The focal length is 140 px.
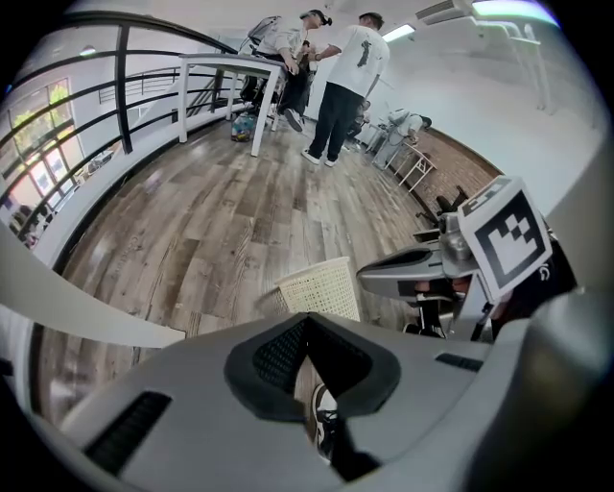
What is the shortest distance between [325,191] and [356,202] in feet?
1.02

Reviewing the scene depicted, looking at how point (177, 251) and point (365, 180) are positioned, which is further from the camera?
point (365, 180)

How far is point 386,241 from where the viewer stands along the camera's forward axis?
1.04 meters

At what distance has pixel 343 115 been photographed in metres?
1.07

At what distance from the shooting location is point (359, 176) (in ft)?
5.60

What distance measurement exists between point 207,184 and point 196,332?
2.531 feet

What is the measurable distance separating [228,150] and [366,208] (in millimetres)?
1305

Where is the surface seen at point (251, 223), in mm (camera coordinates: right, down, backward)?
(-260, -94, -687)

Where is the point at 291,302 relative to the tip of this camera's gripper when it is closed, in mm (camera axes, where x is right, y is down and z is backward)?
(-49, 130, -311)

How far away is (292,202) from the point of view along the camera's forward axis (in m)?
0.89

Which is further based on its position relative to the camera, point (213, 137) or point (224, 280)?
point (213, 137)

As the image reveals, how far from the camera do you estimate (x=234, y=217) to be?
26.21 inches

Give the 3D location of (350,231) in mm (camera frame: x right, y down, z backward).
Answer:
(309, -75, -937)

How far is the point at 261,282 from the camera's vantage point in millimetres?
541

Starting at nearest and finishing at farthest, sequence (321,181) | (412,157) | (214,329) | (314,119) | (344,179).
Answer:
(214,329), (321,181), (344,179), (412,157), (314,119)

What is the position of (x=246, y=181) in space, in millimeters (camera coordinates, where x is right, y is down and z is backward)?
(-377, -396, -856)

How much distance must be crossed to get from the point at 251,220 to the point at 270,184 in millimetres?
355

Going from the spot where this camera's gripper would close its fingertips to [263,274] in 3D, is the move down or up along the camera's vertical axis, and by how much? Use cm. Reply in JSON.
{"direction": "down", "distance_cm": 7.6}

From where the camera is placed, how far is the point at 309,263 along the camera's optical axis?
674mm

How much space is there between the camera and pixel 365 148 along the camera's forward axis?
355.3 cm

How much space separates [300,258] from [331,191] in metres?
0.74

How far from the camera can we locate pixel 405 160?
8.614 ft

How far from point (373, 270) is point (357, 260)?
0.68m

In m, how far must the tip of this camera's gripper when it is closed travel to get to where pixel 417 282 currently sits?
0.10

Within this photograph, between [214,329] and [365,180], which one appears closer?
[214,329]

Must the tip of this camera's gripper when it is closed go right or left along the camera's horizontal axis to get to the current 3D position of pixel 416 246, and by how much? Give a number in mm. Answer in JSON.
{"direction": "right", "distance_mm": 138}

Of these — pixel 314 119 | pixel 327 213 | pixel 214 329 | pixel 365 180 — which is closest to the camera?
pixel 214 329
